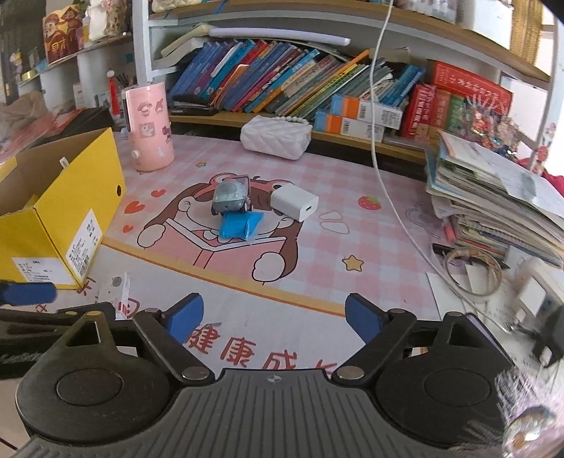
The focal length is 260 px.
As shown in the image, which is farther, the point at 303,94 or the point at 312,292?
the point at 303,94

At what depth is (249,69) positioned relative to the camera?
1.735 ft

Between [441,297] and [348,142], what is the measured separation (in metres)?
0.360

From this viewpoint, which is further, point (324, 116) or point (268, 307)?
point (324, 116)

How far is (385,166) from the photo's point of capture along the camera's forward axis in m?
0.504

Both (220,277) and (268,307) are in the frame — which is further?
(220,277)

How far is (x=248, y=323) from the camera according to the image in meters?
0.233

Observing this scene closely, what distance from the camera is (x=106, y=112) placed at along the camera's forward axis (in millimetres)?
667

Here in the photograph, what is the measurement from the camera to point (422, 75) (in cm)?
41.6

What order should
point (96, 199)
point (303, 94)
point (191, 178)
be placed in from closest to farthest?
1. point (96, 199)
2. point (191, 178)
3. point (303, 94)

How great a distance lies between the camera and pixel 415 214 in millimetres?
375

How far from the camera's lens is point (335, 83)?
491 mm

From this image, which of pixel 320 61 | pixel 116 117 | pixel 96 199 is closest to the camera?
pixel 96 199

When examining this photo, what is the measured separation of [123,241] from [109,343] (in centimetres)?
28.5

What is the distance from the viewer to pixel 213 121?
57.5cm

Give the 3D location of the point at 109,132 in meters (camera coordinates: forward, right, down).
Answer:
(0.317, -0.244, -0.153)

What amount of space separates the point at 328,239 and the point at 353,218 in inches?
2.45

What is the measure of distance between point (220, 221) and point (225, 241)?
4.0cm

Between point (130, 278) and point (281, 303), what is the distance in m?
0.169

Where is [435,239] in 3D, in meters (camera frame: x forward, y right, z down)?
(0.329, 0.235, 0.007)

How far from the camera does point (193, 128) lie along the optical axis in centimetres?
61.2

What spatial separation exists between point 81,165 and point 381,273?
1.243 feet

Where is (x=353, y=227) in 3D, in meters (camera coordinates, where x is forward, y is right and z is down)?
(0.342, 0.108, -0.009)
